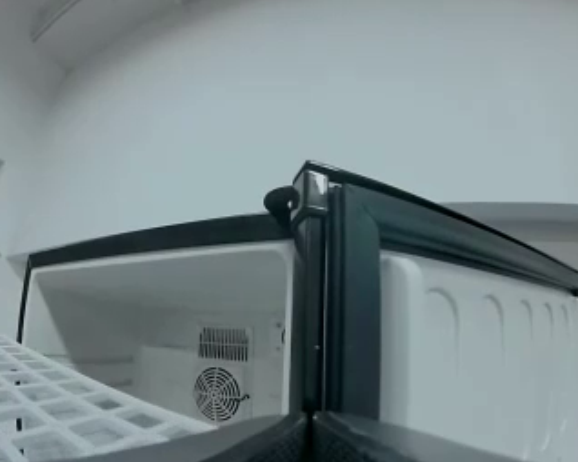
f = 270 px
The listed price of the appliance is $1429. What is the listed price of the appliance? The listed price of the appliance is $1429.
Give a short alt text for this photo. Open fridge or freezer with a white interior
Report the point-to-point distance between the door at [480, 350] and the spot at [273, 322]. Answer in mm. 277
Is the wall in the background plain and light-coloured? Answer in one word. Yes
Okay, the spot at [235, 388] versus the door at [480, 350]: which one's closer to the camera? door at [480, 350]
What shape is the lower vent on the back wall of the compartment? The lower vent is round.
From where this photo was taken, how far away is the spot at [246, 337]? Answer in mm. 383
